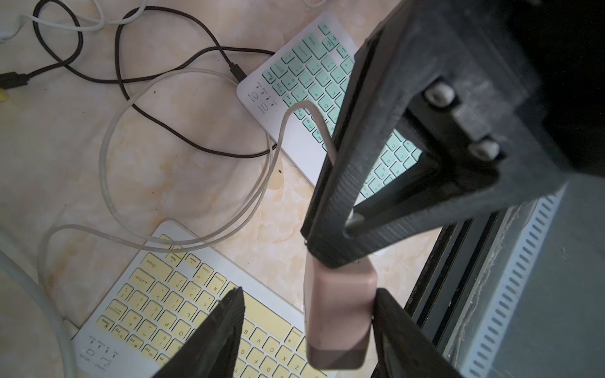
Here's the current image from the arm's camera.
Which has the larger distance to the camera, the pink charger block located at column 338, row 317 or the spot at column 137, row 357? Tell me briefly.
It would be the spot at column 137, row 357.
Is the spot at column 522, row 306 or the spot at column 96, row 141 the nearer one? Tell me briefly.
the spot at column 96, row 141
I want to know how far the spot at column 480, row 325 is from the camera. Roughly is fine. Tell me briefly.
It's roughly 28cm from the lens.
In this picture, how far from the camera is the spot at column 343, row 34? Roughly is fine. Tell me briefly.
Around 26cm.
